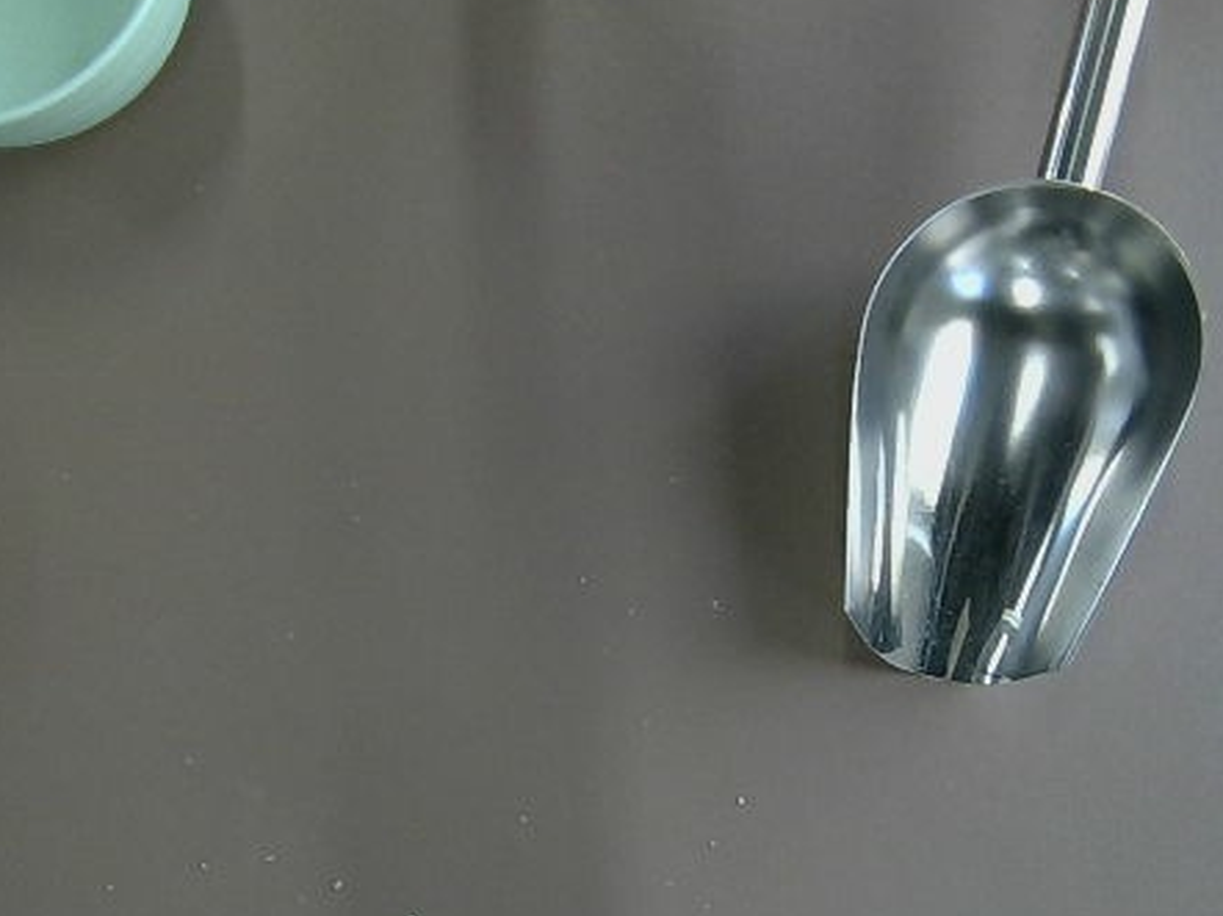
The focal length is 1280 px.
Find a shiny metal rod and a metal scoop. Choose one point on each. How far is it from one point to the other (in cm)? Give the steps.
Shiny metal rod: pixel (1086, 114), depth: about 37.0 cm
Metal scoop: pixel (1030, 327), depth: about 38.9 cm
Offset in the image plane: about 5.9 cm
Depth offset = 38.9 - 37.0 = 1.9 cm
Straight-line distance = sqrt(offset in the image plane^2 + depth offset^2) = sqrt(5.9^2 + 1.9^2) = 6.2 cm
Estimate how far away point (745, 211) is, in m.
0.42
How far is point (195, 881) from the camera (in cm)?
42.4
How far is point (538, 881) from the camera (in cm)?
41.5
